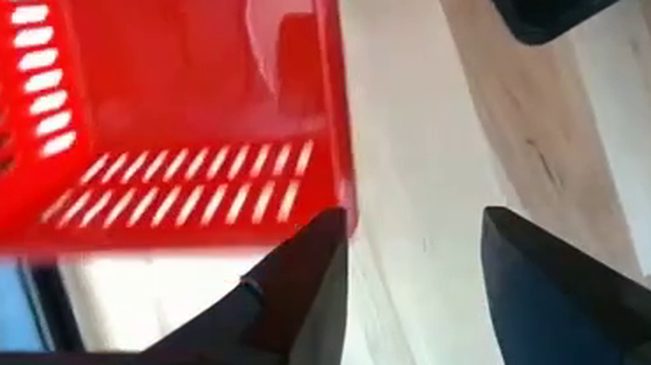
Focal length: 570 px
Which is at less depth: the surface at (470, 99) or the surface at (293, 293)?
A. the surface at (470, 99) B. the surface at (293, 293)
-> B.
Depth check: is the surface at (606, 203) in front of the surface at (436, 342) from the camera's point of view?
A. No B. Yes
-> B.
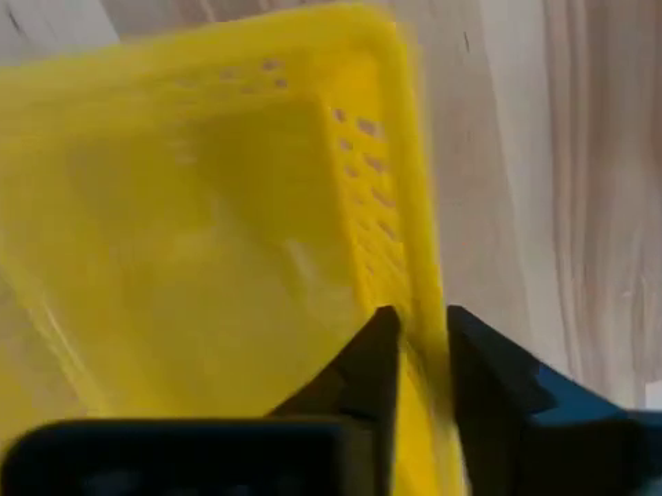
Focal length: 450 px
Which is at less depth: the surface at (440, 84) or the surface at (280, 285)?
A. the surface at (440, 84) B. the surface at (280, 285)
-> A.
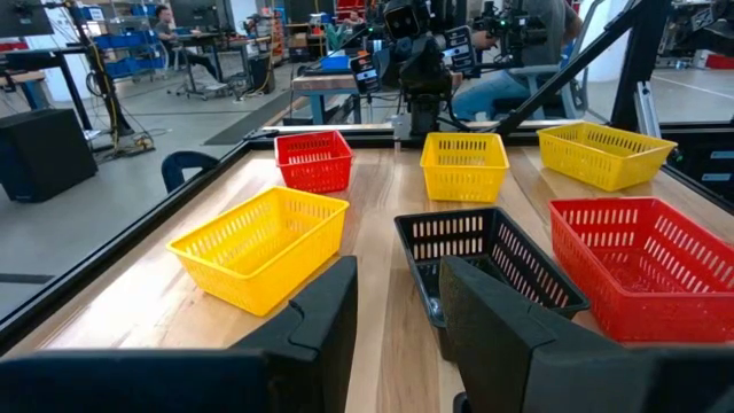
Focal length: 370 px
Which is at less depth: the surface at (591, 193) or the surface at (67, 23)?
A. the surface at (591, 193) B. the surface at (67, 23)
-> A.
